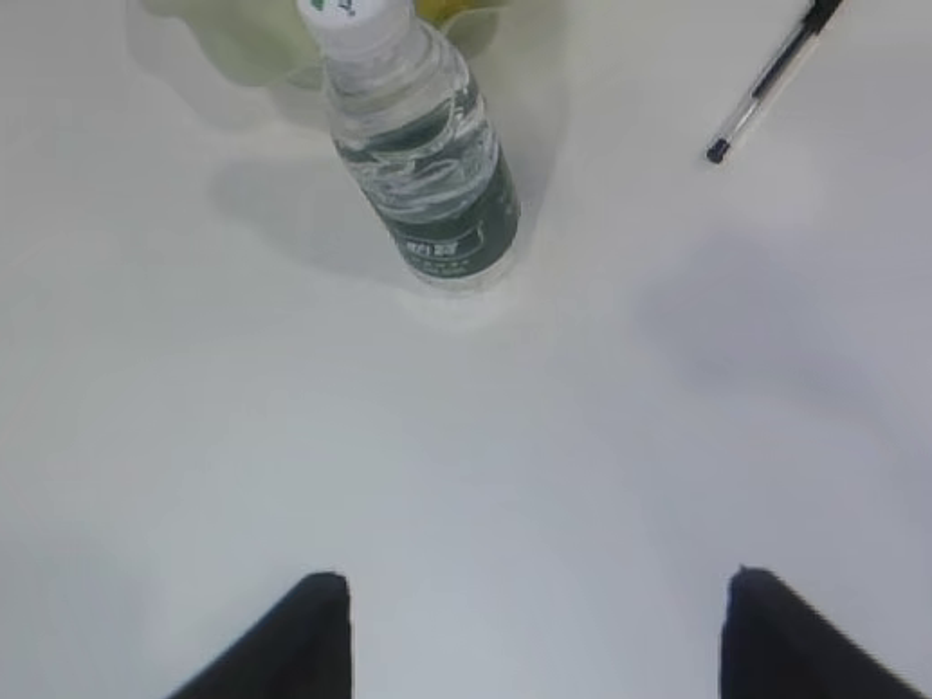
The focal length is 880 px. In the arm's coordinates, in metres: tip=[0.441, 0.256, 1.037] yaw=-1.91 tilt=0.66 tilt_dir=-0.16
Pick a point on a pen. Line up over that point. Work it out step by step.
Pen: pixel (774, 81)
Going straight down, the gripper lands at: (612, 655)
Error right in the picture ≈ 0.083 m
Error up in the picture ≈ 0.269 m
Picture right, in the arm's axes = (cos(yaw), sin(yaw)) = (cos(-1.91), sin(-1.91)) = (-0.333, -0.943)
Picture up, in the arm's axes = (-sin(yaw), cos(yaw)) = (0.943, -0.333)
Move = error right × picture right + error up × picture up = 0.083 × (-0.333, -0.943) + 0.269 × (0.943, -0.333) = (0.226, -0.168) m
Goal = tip + move = (0.441, 0.256) + (0.226, -0.168) = (0.667, 0.088) m
Length of the move = √(0.226² + (-0.168)²) = 0.282 m
Lined up before moving (within 0.02 m)? 0.282 ≥ 0.02, so no
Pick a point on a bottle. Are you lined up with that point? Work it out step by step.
Bottle: pixel (424, 152)
Going straight down, the gripper lands at: (612, 655)
Error right in the picture ≈ -0.058 m
Error up in the picture ≈ 0.169 m
Picture right, in the arm's axes = (cos(yaw), sin(yaw)) = (cos(-1.91), sin(-1.91)) = (-0.333, -0.943)
Picture up, in the arm's axes = (-sin(yaw), cos(yaw)) = (0.943, -0.333)
Move = error right × picture right + error up × picture up = -0.058 × (-0.333, -0.943) + 0.169 × (0.943, -0.333) = (0.179, -0.002) m
Goal = tip + move = (0.441, 0.256) + (0.179, -0.002) = (0.620, 0.254) m
Length of the move = √(0.179² + (-0.002)²) = 0.179 m
Lined up (within 0.02 m)? 0.179 ≥ 0.02, so no
